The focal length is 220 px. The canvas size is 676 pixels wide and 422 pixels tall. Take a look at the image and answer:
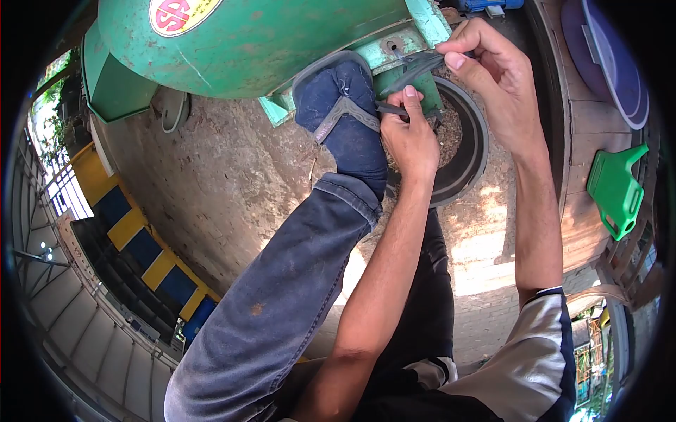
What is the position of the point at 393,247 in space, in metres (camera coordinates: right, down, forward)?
(0.066, 0.038, 0.267)

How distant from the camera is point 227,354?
0.151 m

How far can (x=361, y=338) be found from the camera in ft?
0.884

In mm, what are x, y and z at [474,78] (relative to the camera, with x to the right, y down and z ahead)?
(96, -100, 110)

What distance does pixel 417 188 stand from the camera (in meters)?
0.253

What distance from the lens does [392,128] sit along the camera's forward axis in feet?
0.833

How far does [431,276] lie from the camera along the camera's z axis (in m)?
0.583

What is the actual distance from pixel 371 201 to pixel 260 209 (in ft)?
4.744

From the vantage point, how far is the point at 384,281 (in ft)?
0.878

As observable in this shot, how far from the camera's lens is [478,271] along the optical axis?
1300 millimetres

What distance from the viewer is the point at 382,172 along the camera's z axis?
300mm

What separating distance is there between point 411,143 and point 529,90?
0.162m

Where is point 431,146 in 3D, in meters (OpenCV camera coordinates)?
(0.110, -0.087, 0.240)

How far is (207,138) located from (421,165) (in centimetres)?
162.8

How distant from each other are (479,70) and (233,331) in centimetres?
29.9

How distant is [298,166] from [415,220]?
3.553ft

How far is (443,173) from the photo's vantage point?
36.49 inches

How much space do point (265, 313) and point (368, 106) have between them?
0.245 meters
